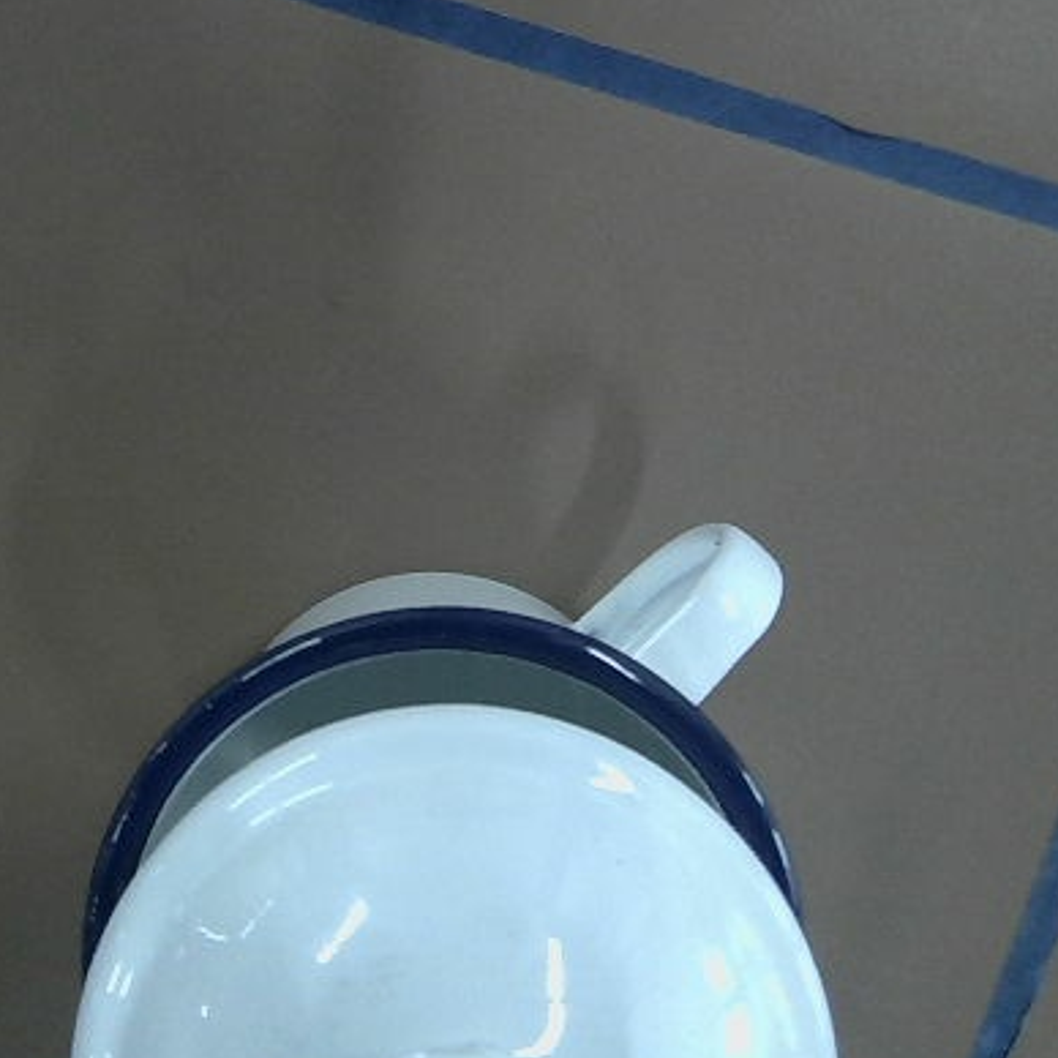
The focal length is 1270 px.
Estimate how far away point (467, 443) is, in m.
0.283
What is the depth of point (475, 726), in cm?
14.9
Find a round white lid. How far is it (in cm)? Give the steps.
Position in the image: (432, 920)
Opposite edges: (113, 920), (794, 920)
Size in the image = 794 - 113 = 681 px
True size ≈ 8.2 cm
Distance from the camera = focal length * true size / size in the image = 1270 * 8.2 / 681 = 15.3 cm
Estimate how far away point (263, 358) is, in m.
0.283
